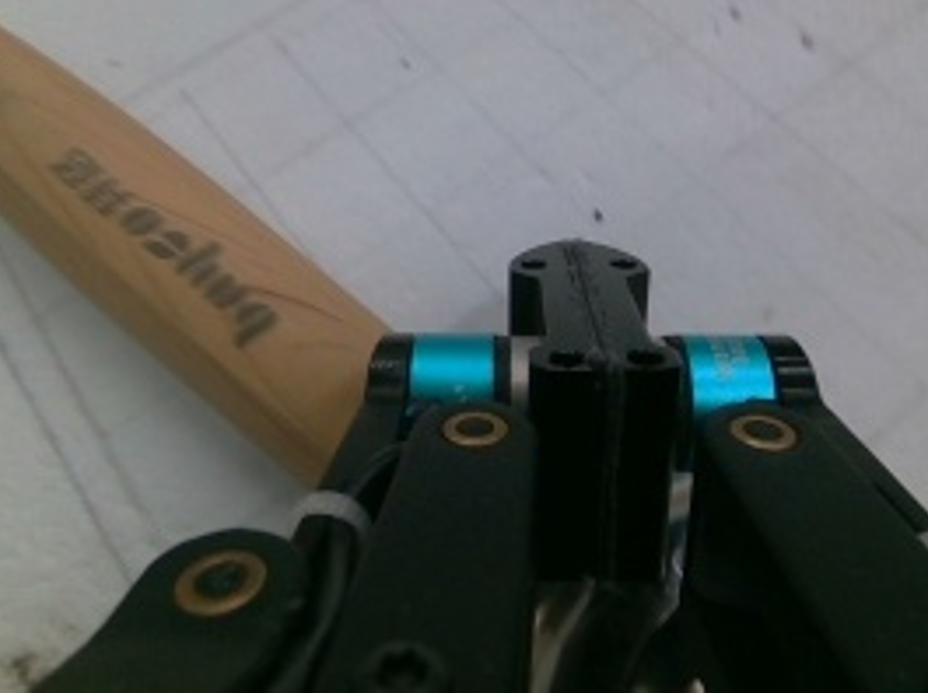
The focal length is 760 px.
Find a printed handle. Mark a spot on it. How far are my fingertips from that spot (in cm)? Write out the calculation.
Where the fingertips would meet: pixel (562, 323), depth ≈ 11.4 cm
Printed handle: pixel (131, 229), depth ≈ 10.7 cm
Forward = object depth − fingertip depth = 10.7 − 11.4 = -0.7 cm
Right of the fingertips ≈ -6.1 cm
Down from the fingertips ≈ -1.4 cm
Total distance = √(forward² + right² + down²) = √((-0.7)² + (-6.1)² + (-1.4)²) = 6.3 cm
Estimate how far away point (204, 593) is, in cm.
5.5
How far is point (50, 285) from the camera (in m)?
0.127
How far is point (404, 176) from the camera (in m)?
0.134
